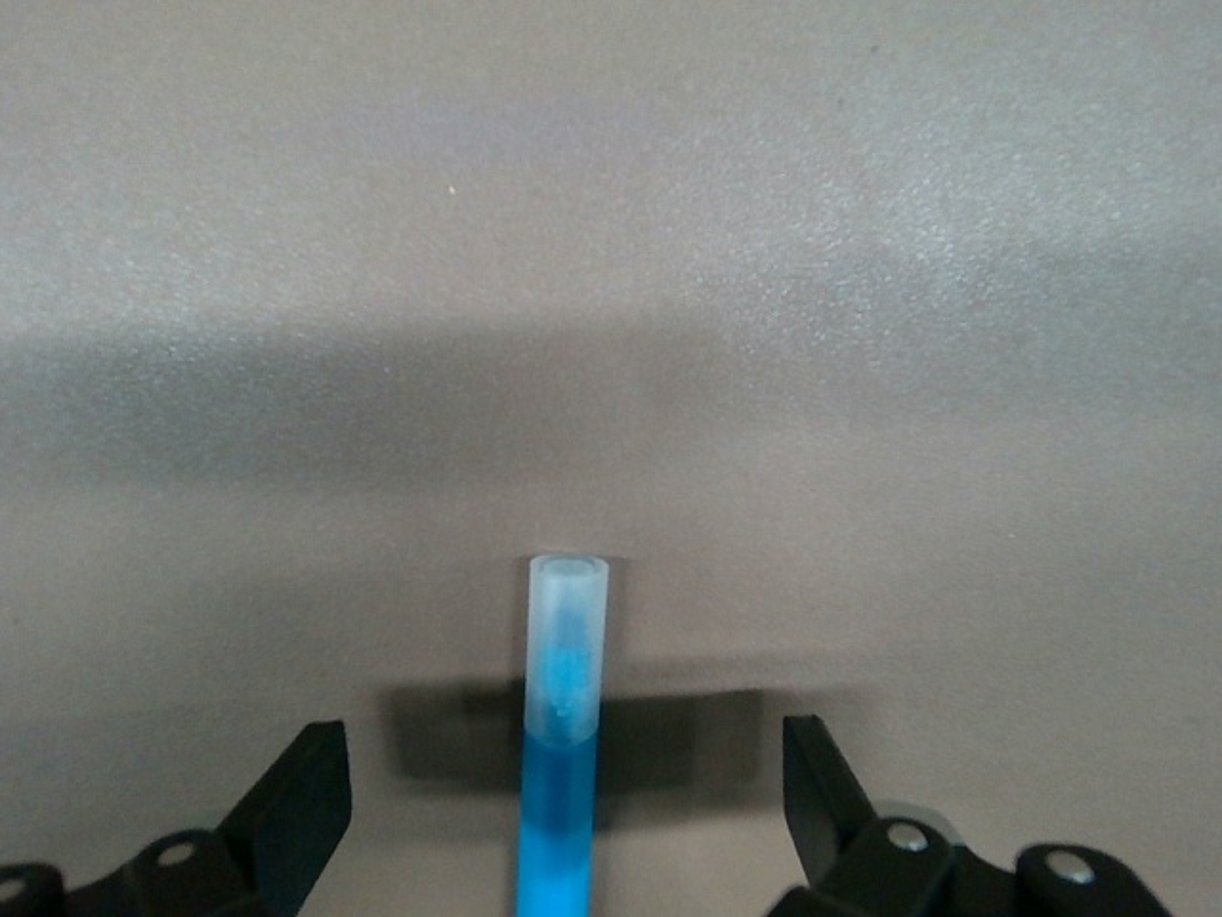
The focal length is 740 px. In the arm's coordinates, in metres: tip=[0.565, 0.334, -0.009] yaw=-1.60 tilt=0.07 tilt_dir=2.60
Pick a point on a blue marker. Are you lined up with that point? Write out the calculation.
Blue marker: pixel (566, 619)
Spot straight below the gripper: (567, 730)
Error right in the picture ≈ 0.002 m
Error up in the picture ≈ 0.033 m
Picture right, in the arm's axes = (cos(yaw), sin(yaw)) = (cos(-1.60), sin(-1.60)) = (-0.029, -1.000)
Picture up, in the arm's axes = (-sin(yaw), cos(yaw)) = (1.000, -0.029)
Move = error right × picture right + error up × picture up = 0.002 × (-0.029, -1.000) + 0.033 × (1.000, -0.029) = (0.033, -0.003) m
Target = tip + move = (0.565, 0.334) + (0.033, -0.003) = (0.598, 0.331) m
Distance to move = √(0.033² + (-0.003)²) = 0.033 m
Lined up (within 0.02 m)? 0.033 ≥ 0.02, so no
